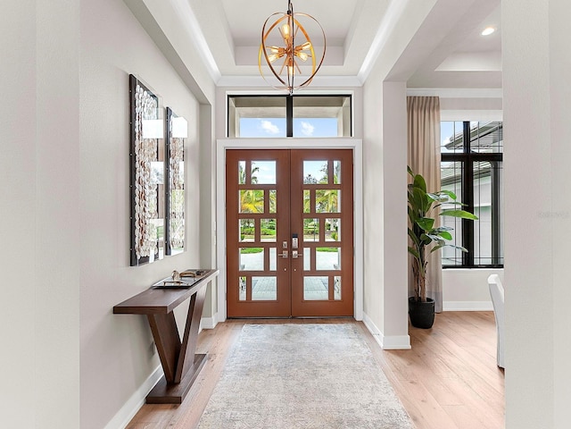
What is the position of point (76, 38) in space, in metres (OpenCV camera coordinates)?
(-0.68, -0.57, 1.13)

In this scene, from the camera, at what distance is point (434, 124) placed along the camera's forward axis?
4695mm

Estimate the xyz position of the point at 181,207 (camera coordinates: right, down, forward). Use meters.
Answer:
(-1.01, -0.06, 3.36)

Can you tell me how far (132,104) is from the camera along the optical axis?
7.72 feet

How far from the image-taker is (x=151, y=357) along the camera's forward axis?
2.72 m

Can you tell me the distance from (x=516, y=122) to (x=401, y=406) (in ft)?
6.77

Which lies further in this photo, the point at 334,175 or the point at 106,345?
the point at 334,175

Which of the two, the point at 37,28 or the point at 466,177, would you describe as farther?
the point at 466,177

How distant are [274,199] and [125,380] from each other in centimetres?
284

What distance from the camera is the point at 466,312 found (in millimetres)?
4816

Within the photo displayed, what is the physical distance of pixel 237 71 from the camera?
4332 mm

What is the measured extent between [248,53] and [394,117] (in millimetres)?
1926

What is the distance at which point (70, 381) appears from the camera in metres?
1.08

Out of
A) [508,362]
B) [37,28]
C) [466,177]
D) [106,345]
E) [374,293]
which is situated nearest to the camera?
[37,28]

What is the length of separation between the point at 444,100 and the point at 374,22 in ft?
6.86

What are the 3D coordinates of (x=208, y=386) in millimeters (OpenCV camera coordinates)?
(-613, 1364, 2750)

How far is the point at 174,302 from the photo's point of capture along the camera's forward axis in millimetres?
2283

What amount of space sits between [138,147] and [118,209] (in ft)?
1.66

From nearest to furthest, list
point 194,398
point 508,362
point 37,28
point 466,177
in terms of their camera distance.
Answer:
point 37,28 → point 508,362 → point 194,398 → point 466,177

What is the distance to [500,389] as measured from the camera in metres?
2.71

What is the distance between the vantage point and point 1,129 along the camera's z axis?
33.9 inches

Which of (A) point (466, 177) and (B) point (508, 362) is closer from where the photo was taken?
(B) point (508, 362)

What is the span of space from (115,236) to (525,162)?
214cm
